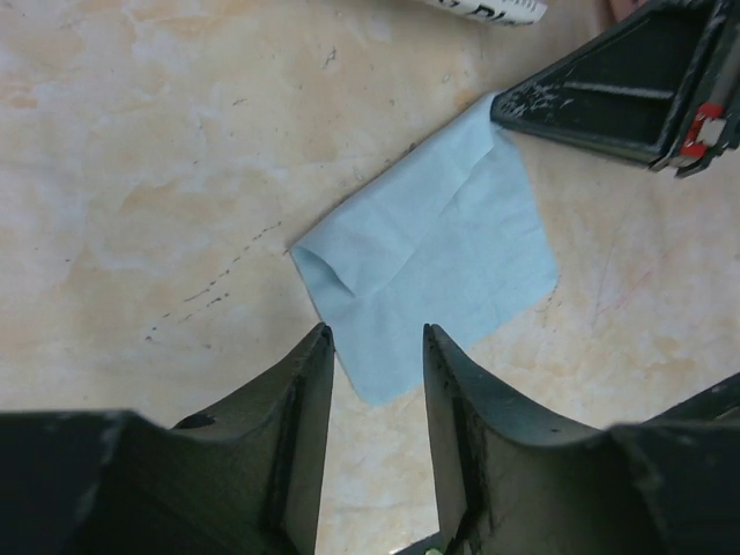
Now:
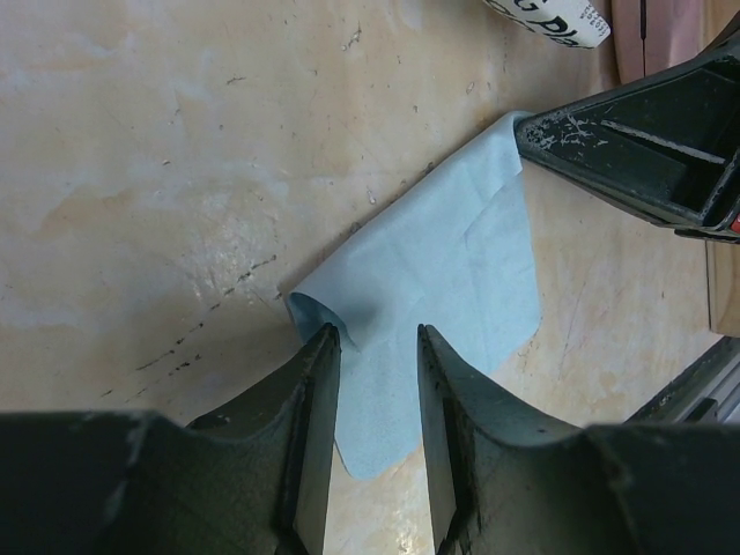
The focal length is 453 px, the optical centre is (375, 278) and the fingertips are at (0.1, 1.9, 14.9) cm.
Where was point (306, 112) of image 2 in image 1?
[295, 117]
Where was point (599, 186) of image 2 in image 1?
[570, 140]
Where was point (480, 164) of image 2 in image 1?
[459, 139]
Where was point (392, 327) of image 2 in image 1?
[387, 278]
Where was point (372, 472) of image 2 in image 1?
[383, 400]
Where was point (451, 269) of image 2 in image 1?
[443, 230]
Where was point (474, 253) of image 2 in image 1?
[468, 216]
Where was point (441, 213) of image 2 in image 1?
[423, 183]
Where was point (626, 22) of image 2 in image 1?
out of view
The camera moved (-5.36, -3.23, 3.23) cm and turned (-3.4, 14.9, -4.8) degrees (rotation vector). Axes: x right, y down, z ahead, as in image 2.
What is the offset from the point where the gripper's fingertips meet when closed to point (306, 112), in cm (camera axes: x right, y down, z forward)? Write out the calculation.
In image 1: (295, 117)
Lens distortion: small
Corrected for the turn = (295, 117) rotated by (3.4, -14.9, 4.8) degrees = (178, 59)
Parallax in x = 178 − 306 = -128 px
Pixels from centre = 178 − 375 = -197 px
Depth = (focal length × move right − pixels from centre × move ahead) / parallax = (453 × (-5.36) − (-197) × 3.23) / (-128) = (-2428.08 − (-636.31)) / (-128) = -1791.77 / (-128) = 14.0 cm
Right of the camera = (x − centre x) × depth / focal length = (306 − 375) × 14.0 / 453 = -2.1 cm
Down from the camera = (y − centre y) × depth / focal length = (112 − 278) × 14.0 / 453 = -5.1 cm
Offset = (right, down, depth) − fingertips = (-2.1, -5.1, 14.0) − (0.1, 1.9, 14.9) = (-2.2, -7.0, -0.9) cm
If I closed now, would that point be between the fingertips? no
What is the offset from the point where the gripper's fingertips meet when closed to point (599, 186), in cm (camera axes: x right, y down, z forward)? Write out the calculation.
In image 1: (570, 140)
Lens distortion: small
Corrected for the turn = (570, 140) rotated by (3.4, -14.9, 4.8) degrees = (455, 133)
Parallax in x = 455 − 599 = -144 px
Pixels from centre = 455 − 375 = 80 px
Depth = (focal length × move right − pixels from centre × move ahead) / parallax = (453 × (-5.36) − 80 × 3.23) / (-144) = (-2428.08 − 258.4) / (-144) = -2686.48 / (-144) = 18.7 cm
Right of the camera = (x − centre x) × depth / focal length = (599 − 375) × 18.7 / 453 = 9.2 cm
Down from the camera = (y − centre y) × depth / focal length = (186 − 278) × 18.7 / 453 = -3.8 cm
Offset = (right, down, depth) − fingertips = (9.2, -3.8, 18.7) − (0.1, 1.9, 14.9) = (9.1, -5.7, 3.8) cm
If I closed now, would that point be between the fingertips? no
